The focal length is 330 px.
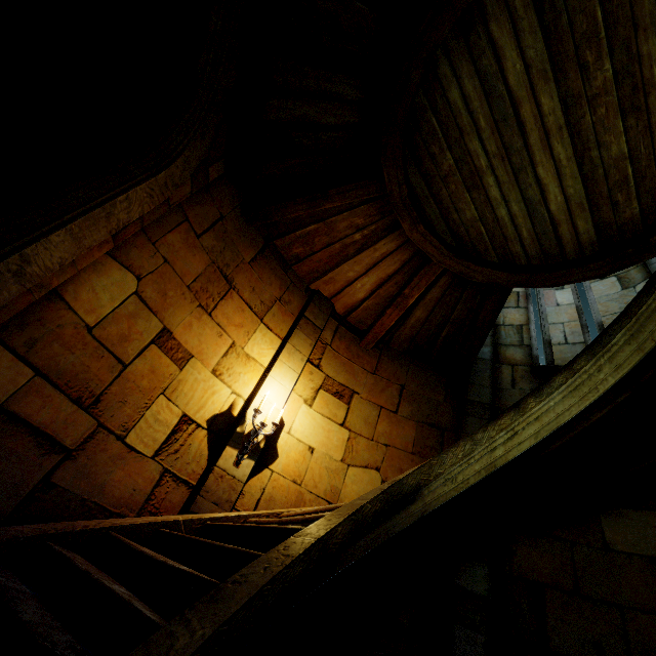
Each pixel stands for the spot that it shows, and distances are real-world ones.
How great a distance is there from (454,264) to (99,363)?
183 inches

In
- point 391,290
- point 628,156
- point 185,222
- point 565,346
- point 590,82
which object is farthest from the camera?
point 565,346

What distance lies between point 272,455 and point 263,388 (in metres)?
0.98

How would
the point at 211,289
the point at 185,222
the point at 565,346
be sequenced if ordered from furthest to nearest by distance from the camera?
the point at 565,346 → the point at 211,289 → the point at 185,222

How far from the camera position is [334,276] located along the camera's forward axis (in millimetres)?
6254

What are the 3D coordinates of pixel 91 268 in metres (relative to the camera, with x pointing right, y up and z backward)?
(-2.47, 0.63, -3.43)

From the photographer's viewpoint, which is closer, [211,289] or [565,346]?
[211,289]

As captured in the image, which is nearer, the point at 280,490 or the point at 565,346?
the point at 280,490

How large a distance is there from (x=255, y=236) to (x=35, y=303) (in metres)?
3.42

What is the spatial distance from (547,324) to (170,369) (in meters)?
7.49

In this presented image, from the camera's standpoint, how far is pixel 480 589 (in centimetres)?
422

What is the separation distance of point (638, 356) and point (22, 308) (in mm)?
5944

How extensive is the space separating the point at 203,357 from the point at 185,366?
1.00ft

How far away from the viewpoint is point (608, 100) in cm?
323

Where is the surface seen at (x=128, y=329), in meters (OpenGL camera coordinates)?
(-2.31, -0.02, -3.80)

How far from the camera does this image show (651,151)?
133 inches

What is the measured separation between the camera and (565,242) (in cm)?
423

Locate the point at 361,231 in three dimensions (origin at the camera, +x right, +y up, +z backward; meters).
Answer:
(0.55, 1.60, -5.41)

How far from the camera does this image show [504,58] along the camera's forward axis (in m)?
3.27

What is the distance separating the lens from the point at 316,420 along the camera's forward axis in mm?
5469

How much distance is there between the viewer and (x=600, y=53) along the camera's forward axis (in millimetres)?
3035

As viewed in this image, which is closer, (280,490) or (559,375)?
(559,375)

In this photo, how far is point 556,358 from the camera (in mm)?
6559
